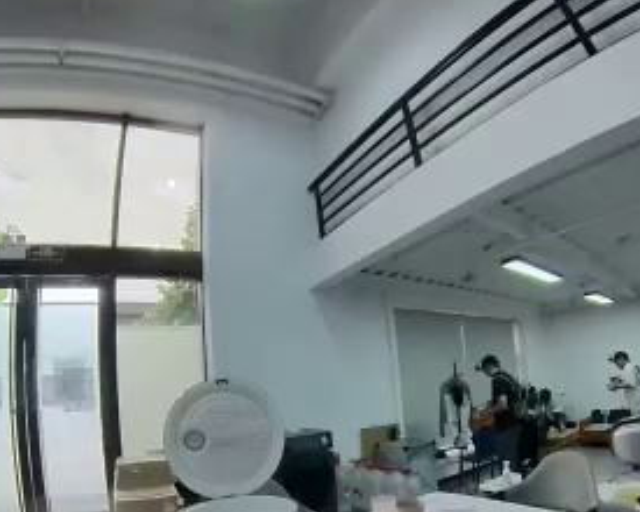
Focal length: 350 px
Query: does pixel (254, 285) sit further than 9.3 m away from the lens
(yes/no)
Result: No
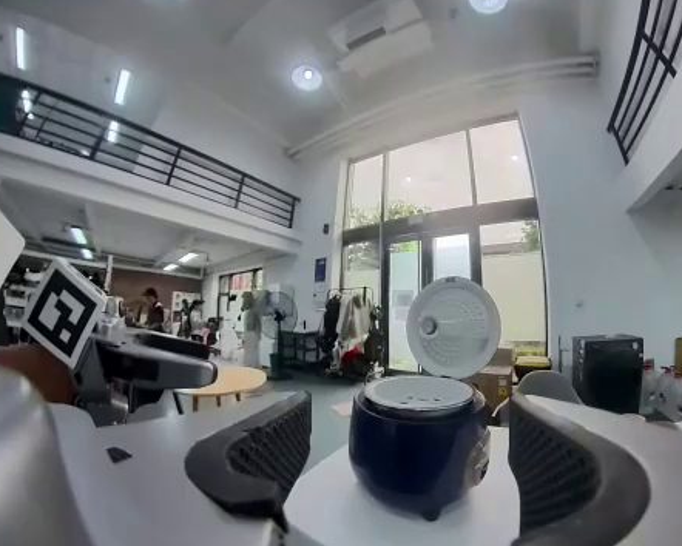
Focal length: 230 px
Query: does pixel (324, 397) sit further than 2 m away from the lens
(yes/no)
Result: Yes
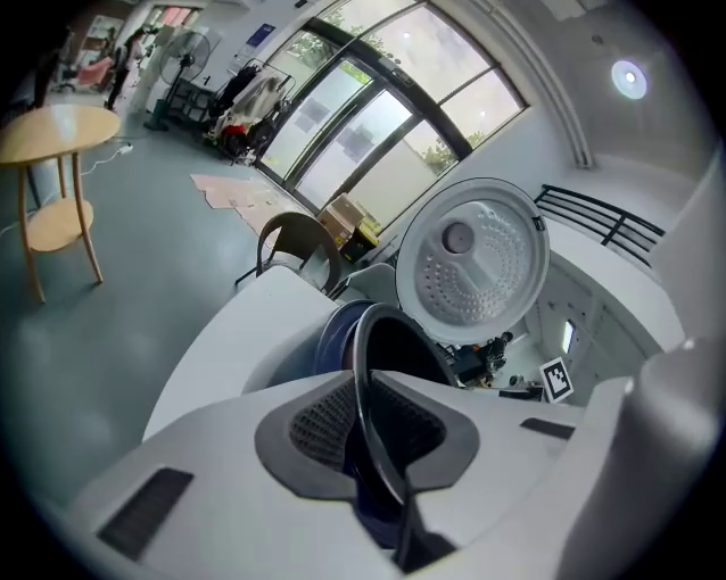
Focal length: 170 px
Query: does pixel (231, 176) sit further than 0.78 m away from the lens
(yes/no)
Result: Yes
